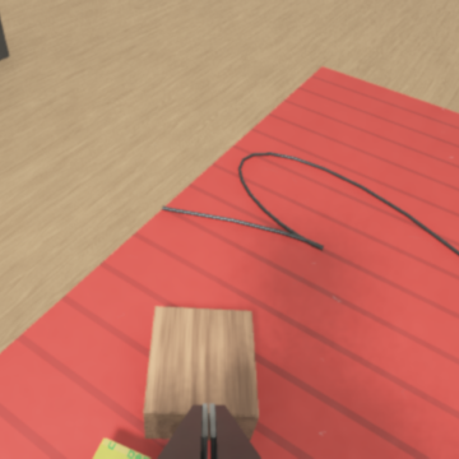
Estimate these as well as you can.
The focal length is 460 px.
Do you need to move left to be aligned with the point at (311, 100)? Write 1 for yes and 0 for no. 0
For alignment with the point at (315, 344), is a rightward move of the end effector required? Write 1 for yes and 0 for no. 1
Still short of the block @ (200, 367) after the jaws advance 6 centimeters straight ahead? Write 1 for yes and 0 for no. 1
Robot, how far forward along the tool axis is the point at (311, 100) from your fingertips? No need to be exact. 37 centimeters
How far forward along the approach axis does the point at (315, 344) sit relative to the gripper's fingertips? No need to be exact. 16 centimeters
